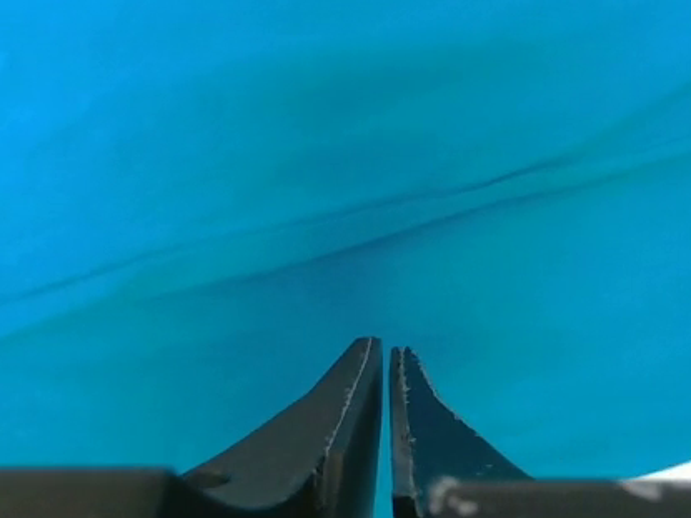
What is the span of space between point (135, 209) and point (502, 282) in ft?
0.313

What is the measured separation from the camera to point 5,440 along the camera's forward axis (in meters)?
0.172

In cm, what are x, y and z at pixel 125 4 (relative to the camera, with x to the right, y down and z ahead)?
(-4.8, -5.6, 15.0)

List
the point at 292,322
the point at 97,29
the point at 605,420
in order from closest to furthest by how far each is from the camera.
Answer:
the point at 97,29 → the point at 292,322 → the point at 605,420

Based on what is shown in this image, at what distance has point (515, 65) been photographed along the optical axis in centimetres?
16.2

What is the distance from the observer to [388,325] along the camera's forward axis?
176 millimetres

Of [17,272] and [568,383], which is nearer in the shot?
[17,272]

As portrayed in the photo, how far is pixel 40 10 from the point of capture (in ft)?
0.490

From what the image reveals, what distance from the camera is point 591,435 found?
7.64 inches

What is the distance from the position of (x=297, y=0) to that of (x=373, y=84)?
0.025 meters

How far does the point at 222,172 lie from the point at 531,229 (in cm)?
8.1

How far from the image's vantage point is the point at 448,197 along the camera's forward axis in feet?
0.553

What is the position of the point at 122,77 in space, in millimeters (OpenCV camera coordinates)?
(-50, -41, 154)

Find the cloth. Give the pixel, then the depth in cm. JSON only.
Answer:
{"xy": [378, 127], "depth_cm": 16.2}

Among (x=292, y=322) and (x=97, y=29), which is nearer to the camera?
(x=97, y=29)

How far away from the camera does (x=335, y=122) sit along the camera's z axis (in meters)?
0.161

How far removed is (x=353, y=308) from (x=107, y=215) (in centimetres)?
6.4

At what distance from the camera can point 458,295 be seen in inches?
6.93
